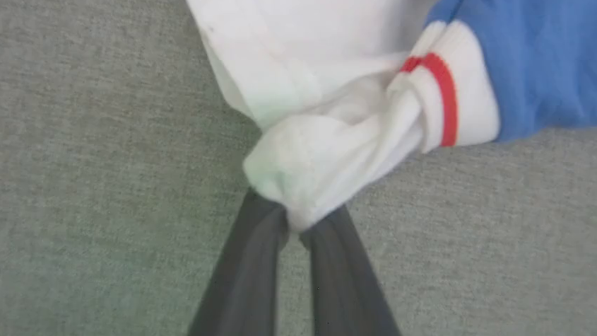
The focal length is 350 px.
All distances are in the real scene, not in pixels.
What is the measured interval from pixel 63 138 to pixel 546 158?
0.159 m

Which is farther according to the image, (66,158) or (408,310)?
(408,310)

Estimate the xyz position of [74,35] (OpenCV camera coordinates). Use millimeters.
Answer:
(-67, -39, 94)

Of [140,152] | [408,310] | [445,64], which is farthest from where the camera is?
[408,310]

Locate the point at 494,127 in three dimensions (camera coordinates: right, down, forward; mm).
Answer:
(50, -10, 89)

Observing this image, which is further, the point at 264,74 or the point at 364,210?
the point at 364,210

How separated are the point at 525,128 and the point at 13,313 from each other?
0.157 meters

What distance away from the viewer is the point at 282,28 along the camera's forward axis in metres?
0.092

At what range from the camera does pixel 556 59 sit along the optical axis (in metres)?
0.093

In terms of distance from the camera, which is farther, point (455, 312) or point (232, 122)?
point (455, 312)

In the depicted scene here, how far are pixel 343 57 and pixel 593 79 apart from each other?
0.251 feet

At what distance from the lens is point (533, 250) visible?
5.02 inches

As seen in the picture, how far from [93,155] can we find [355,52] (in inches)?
3.28

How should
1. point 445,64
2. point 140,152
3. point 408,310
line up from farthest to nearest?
point 408,310, point 140,152, point 445,64

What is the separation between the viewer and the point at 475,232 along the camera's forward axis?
122 mm

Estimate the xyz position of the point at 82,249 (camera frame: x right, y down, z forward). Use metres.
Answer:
(-0.065, 0.024, 0.102)

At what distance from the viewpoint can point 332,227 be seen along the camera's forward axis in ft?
0.243

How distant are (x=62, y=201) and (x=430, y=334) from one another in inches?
4.98

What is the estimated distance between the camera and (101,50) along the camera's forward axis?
0.313ft

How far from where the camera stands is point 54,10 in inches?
3.63

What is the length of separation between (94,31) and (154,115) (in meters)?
0.031

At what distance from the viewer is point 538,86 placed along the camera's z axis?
0.301ft

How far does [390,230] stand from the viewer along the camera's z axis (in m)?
0.117
